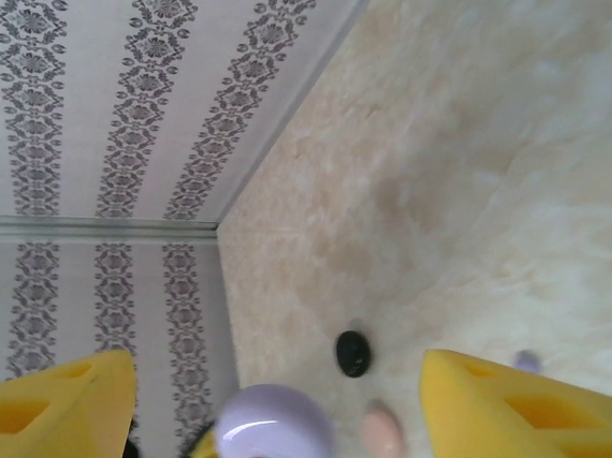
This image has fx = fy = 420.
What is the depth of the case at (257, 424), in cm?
16.9
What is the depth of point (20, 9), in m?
0.445
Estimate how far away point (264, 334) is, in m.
0.676
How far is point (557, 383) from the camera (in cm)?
7.3
